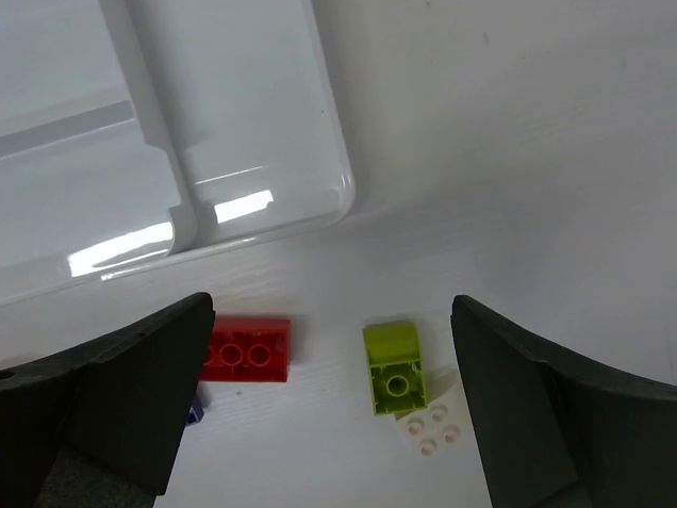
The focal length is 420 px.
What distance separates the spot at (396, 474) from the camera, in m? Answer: Close to 0.274 m.
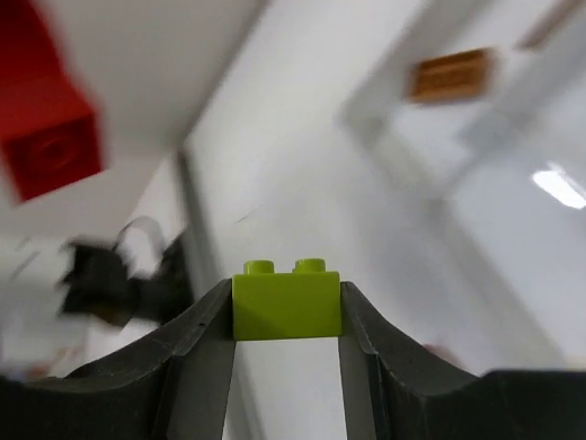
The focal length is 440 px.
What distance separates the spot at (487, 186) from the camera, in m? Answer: Close to 0.273 m.
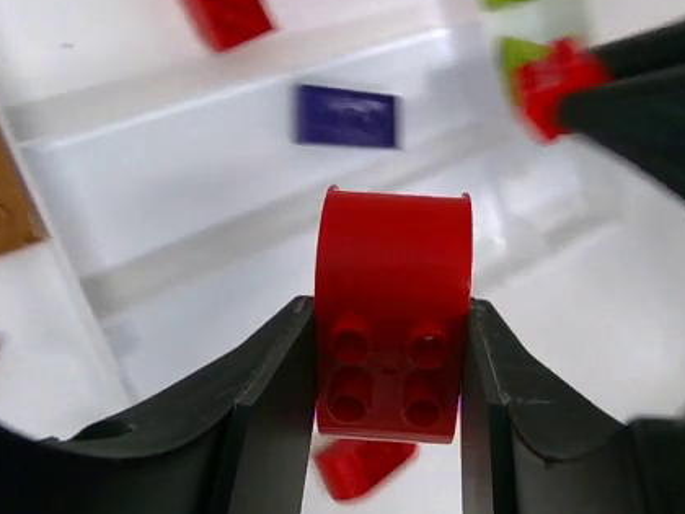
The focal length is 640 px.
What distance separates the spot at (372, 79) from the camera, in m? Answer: Close to 0.380 m.
